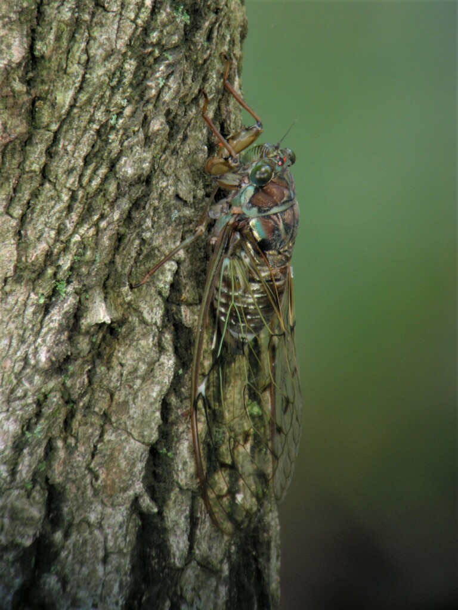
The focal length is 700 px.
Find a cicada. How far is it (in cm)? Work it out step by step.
Pixel: (246, 329)
Edges: (224, 55), (243, 527)
Span in pixels = sqrt((243 - 224)^2 + (527 - 55)^2) = 472 px
Real span: about 7.4 cm
Depth = focal length * real span / span in pixels = 700 * 7.4 / 472 = 11.0 cm
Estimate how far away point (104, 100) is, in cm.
8.9
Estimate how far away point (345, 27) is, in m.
0.148
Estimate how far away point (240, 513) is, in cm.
10.4
